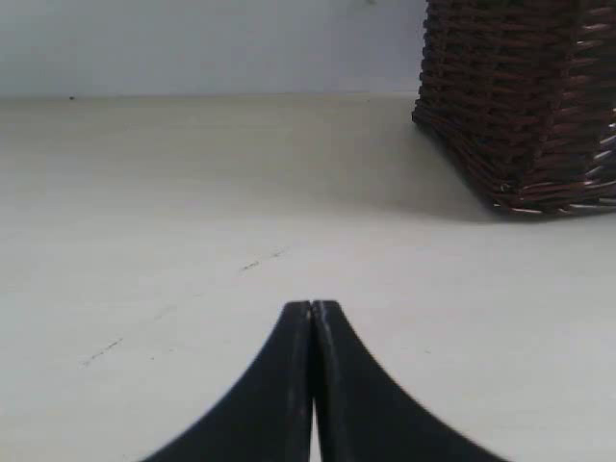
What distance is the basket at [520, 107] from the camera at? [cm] 39.6 cm.
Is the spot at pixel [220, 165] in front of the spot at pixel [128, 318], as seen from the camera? No.
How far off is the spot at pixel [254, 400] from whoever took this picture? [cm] 7.4 cm.
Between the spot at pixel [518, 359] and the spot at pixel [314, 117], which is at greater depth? The spot at pixel [314, 117].
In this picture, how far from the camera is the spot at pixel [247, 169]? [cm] 49.4 cm.
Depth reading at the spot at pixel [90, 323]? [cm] 32.1 cm.
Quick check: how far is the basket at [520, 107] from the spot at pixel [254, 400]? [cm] 38.8 cm.
